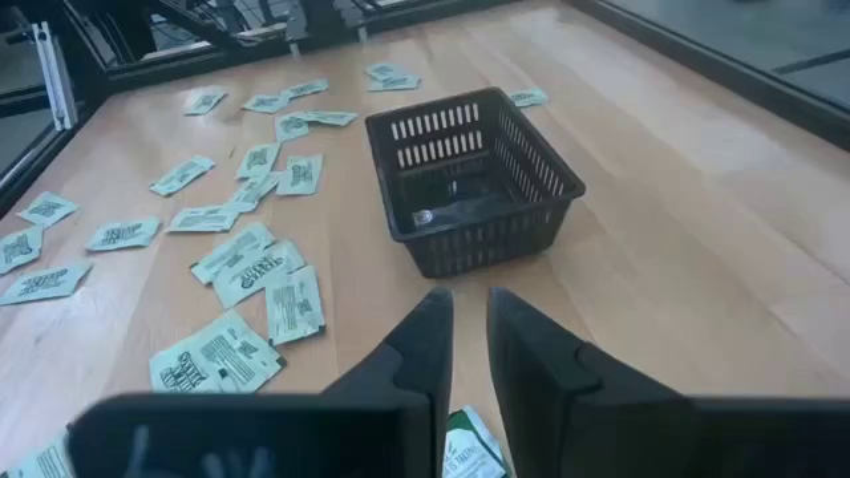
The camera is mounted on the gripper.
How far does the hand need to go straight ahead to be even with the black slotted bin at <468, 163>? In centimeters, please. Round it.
27
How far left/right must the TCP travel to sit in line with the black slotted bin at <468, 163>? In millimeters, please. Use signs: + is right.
27
